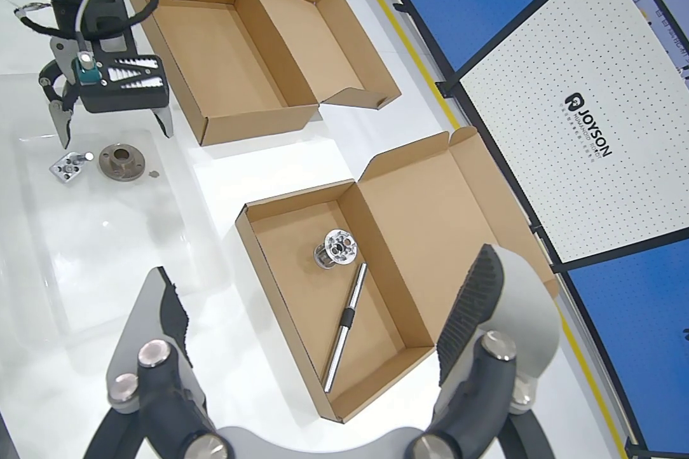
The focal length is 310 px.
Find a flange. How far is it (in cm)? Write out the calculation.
Position in the image: (122, 160)
Edge pixels: (121, 143), (121, 182)
Size in the image = 182 - 143 = 39 px
Actual size ≈ 5.1 cm
Depth = focal length · actual size / size in the image = 310 · 5.1 / 39 = 40.5 cm
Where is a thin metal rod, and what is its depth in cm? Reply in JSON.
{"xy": [346, 325], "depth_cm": 47.4}
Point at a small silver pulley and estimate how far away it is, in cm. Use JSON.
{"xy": [335, 249], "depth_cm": 47.0}
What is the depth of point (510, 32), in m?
1.548
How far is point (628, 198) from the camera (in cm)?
147.6
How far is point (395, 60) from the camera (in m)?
1.678
